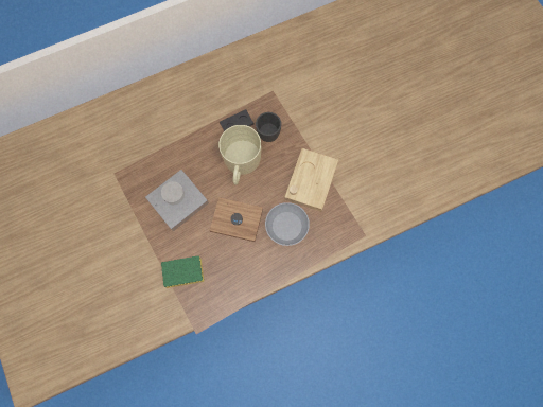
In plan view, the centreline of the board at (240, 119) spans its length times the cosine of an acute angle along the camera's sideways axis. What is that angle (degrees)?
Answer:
~27 deg
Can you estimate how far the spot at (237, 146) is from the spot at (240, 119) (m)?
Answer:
~0.074 meters
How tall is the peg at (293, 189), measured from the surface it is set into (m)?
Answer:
~0.015 meters
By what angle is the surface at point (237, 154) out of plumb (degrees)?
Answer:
~90 deg
